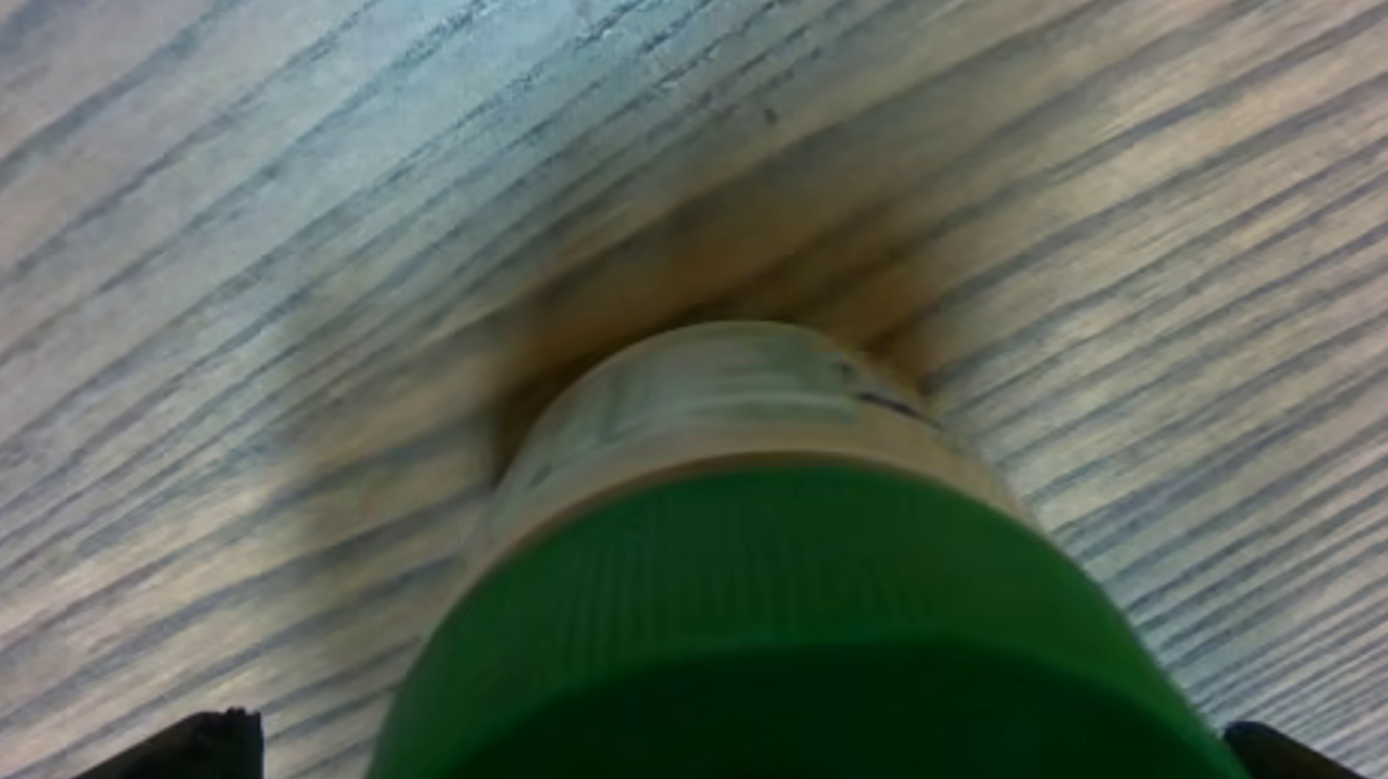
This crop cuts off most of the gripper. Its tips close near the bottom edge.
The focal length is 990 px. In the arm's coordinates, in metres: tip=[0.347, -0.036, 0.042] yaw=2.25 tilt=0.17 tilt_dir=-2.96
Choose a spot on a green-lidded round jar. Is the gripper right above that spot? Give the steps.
Green-lidded round jar: pixel (789, 728)
Spot straight below the gripper: (709, 559)
Offset right in the picture: about 0.000 m
Offset up in the picture: about 0.026 m, ignoring height (the point only appears below the landing spot because of the viewpoint)
Picture right, in the arm's axes = (cos(yaw), sin(yaw)) = (cos(2.25), sin(2.25)) = (-0.628, 0.778)
Picture up, in the arm's axes = (-sin(yaw), cos(yaw)) = (-0.778, -0.628)
Move = offset right * picture right + offset up * picture up = 0.000 * (-0.628, 0.778) + 0.026 * (-0.778, -0.628) = (-0.020, -0.016) m
New position = tip + move = (0.347, -0.036) + (-0.020, -0.016) = (0.327, -0.052) m
Distance to move = sqrt((-0.020)^2 + (-0.016)^2) = 0.026 m
Lined up (within 0.02 m)? 0.026 >= 0.02, so no
